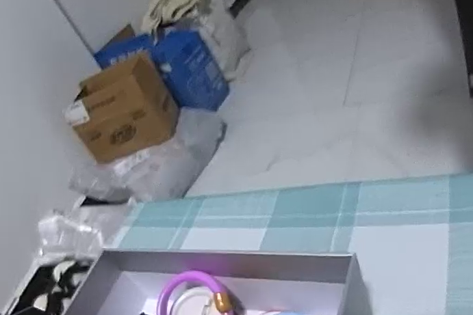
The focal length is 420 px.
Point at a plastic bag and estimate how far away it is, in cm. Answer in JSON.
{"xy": [158, 172], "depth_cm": 111.2}
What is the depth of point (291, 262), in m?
0.220
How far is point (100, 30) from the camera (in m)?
1.359
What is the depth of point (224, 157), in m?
1.225
